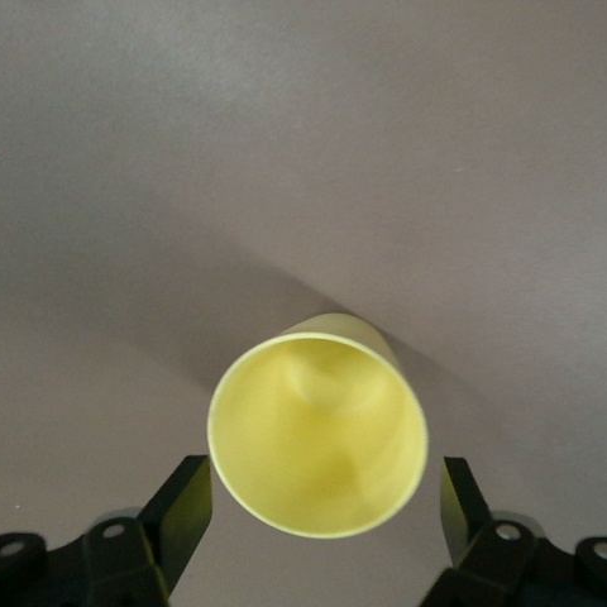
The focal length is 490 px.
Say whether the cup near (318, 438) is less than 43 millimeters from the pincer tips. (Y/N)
N
